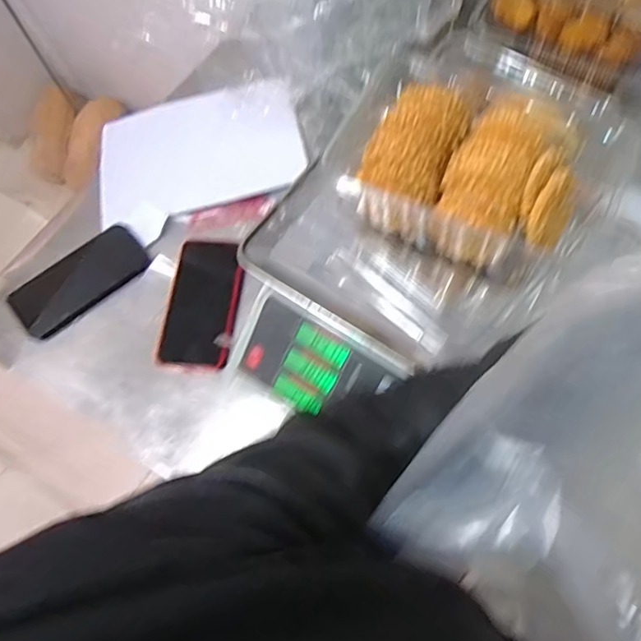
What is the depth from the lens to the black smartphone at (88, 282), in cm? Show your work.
Opposite edges: (20, 323), (137, 239)
Physical span parallel to the image plane ≈ 17.6 cm
Apparent span = √((137 − 20)² + (323 − 239)²) = 144 px
Focal length ≈ 520 px
Depth = focal length × physical span / apparent span = 520 × 17.6 / 144 = 63.6 cm
